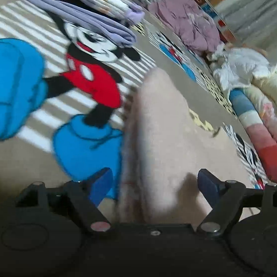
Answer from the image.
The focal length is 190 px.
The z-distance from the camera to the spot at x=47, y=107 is 142 mm.
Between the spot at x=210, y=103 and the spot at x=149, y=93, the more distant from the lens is the spot at x=210, y=103.
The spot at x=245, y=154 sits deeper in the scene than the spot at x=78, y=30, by 296 mm.
